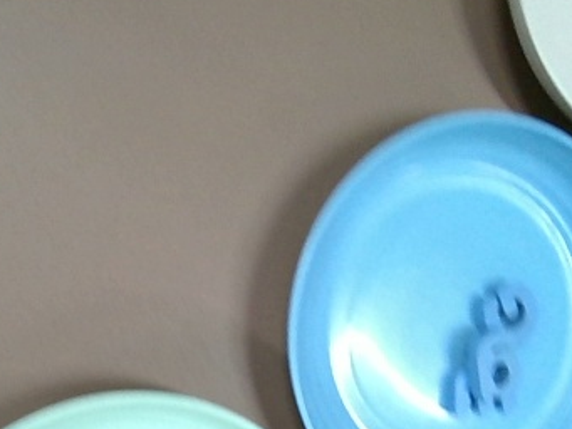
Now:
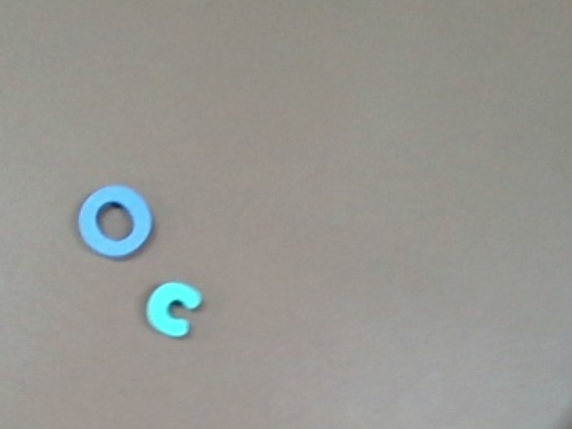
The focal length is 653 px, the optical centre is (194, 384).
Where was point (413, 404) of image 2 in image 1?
[177, 72]
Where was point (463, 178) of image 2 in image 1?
out of view
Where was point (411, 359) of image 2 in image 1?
[190, 21]
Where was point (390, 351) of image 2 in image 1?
[167, 1]
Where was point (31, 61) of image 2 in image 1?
out of view
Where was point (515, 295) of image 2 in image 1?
out of view
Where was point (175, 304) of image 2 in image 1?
out of view
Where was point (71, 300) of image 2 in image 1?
out of view
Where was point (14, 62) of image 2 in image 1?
out of view
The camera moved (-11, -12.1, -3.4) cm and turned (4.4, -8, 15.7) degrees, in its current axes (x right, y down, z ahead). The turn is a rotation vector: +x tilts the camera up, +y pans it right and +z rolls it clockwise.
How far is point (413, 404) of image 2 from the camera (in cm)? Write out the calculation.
Same point in image 1: (177, 72)
Lens distortion: small
Corrected for the turn = (177, 72) rotated by (-4.4, 8, -15.7) degrees = (192, 135)
Shift in y = 135 - 404 = -269 px
Pixels from centre = 135 - 384 = -249 px
Depth = (focal length * move down - pixels from centre * move ahead) / shift = (653 * (-12.1) - (-249) * (-3.4)) / (-269) = (-7901.3 - 846.6) / (-269) = -8747.9 / (-269) = 32.5 cm
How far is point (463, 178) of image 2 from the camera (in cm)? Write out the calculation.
Same point in image 1: out of view, so can't triangulate
Estimated depth: about 32.6 cm
